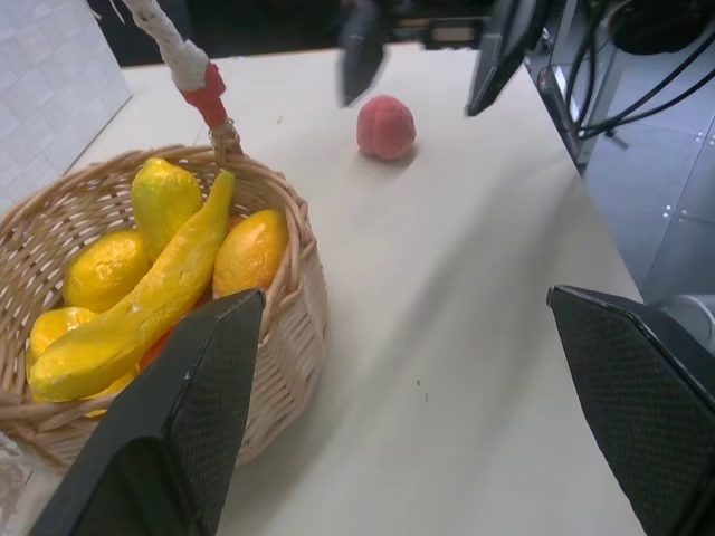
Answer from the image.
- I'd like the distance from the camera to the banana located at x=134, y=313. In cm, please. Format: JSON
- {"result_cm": 22.1}
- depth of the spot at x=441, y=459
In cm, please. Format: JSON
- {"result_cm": 23.8}
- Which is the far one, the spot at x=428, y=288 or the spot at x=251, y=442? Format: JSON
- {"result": "spot at x=428, y=288"}
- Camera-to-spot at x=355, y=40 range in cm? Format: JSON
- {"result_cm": 19.5}
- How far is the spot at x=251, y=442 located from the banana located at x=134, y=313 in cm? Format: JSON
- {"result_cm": 9.0}
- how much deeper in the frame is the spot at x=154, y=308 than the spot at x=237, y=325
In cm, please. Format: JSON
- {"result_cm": 14.2}
